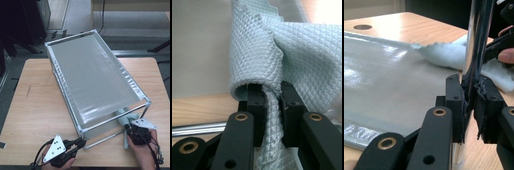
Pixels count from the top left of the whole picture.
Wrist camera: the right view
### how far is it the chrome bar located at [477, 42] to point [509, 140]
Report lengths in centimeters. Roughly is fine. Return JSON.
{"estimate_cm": 5}

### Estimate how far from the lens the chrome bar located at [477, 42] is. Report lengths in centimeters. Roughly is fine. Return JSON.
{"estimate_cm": 8}

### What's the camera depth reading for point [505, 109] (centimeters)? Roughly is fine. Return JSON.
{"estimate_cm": 7}

